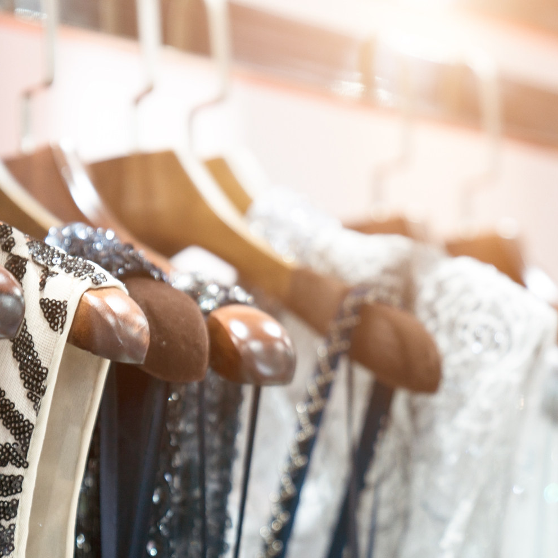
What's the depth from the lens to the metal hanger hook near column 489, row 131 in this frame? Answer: 79.6 centimeters.
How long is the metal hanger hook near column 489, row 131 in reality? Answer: 11.0 centimeters.
